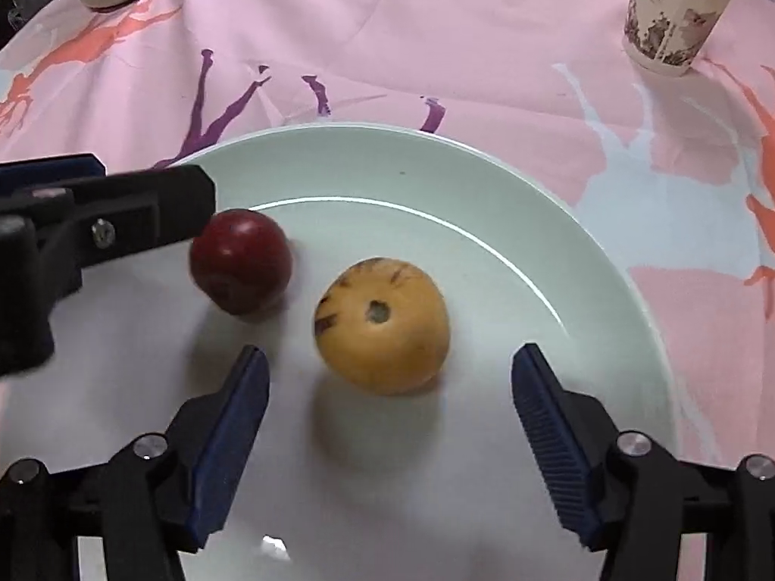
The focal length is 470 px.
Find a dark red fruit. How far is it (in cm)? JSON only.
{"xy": [242, 260], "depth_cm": 15.8}
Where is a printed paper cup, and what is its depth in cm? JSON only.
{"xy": [679, 0], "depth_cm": 20.7}
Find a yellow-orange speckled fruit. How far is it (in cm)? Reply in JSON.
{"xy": [382, 325], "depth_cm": 14.3}
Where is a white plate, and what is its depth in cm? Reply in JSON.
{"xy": [551, 225], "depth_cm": 16.7}
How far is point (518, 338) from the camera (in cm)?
16.5
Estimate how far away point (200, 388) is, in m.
0.17
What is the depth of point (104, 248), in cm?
8.4
